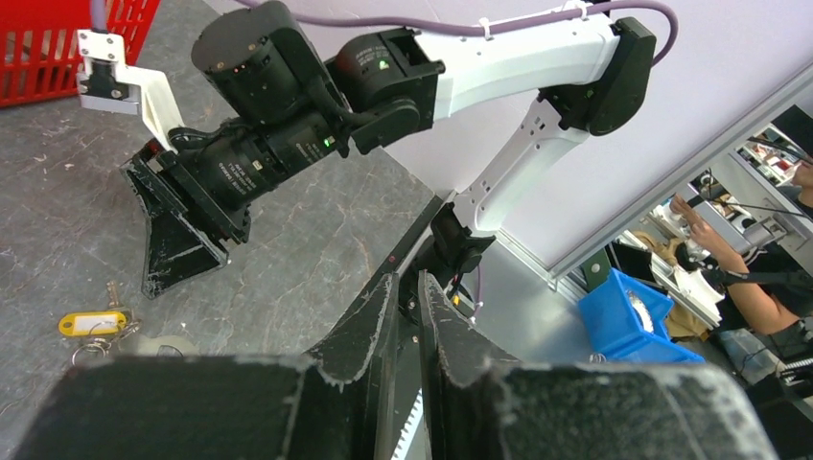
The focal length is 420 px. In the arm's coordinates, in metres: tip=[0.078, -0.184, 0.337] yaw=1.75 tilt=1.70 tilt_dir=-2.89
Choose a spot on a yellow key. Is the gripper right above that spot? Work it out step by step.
Yellow key: at (88, 323)
Spot straight below the gripper: below the picture
Error right in the picture ≈ -0.146 m
Error up in the picture ≈ 0.127 m
Picture right, in the arm's axes = (cos(yaw), sin(yaw)) = (cos(1.75), sin(1.75)) = (-0.178, 0.984)
Picture up, in the arm's axes = (-sin(yaw), cos(yaw)) = (-0.984, -0.178)
Move = error right × picture right + error up × picture up = -0.146 × (-0.178, 0.984) + 0.127 × (-0.984, -0.178) = (-0.099, -0.166) m
New position = tip + move = (0.078, -0.184) + (-0.099, -0.166) = (-0.021, -0.350) m
Length of the move = √((-0.099)² + (-0.166)²) = 0.193 m
Lined up (within 0.02 m)? 0.193 ≥ 0.02, so no
